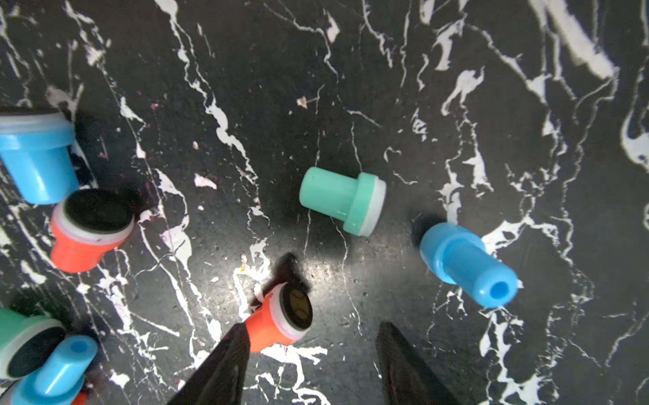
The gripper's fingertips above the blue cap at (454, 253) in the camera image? No.
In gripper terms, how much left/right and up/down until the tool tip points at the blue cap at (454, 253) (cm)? 6.3cm to the right and 2.3cm up to line up with the blue cap at (454, 253).
